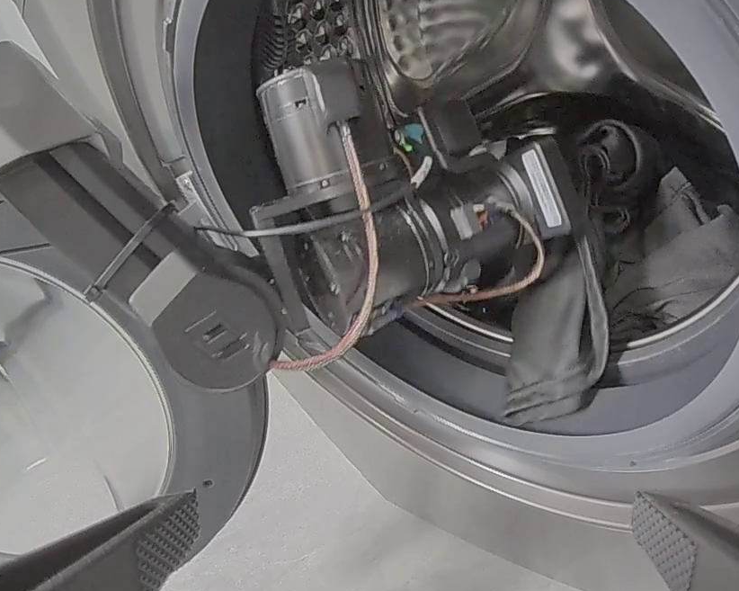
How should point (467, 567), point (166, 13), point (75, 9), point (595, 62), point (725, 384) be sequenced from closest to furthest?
point (725, 384), point (166, 13), point (75, 9), point (595, 62), point (467, 567)

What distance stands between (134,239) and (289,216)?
0.222 feet

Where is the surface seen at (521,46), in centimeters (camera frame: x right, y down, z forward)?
(13.4, -22.2, 36.7)

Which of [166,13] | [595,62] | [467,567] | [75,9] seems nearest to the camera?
[166,13]

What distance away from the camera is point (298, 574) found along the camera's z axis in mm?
633

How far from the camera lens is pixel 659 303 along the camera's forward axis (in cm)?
27.7

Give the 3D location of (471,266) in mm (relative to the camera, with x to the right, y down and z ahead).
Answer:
(53, -15, 237)

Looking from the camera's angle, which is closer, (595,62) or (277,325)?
(277,325)

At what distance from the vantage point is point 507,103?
0.43 m

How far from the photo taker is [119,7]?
22.0 cm

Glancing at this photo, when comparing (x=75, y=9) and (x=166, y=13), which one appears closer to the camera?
(x=166, y=13)

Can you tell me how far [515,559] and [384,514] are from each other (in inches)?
8.79

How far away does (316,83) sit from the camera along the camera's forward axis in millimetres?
187

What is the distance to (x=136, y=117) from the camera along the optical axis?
0.29 metres

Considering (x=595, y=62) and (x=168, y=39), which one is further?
(x=595, y=62)

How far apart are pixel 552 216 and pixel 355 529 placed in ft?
1.91

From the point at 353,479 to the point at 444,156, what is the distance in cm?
62.6

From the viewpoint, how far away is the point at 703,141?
0.33 m

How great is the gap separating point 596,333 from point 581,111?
0.777 ft

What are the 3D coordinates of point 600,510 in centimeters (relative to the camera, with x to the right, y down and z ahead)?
(15.2, 14.7, 27.7)

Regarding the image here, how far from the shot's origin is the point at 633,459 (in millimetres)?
218

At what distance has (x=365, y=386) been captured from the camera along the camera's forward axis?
38.0 cm

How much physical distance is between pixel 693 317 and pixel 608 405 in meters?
0.07
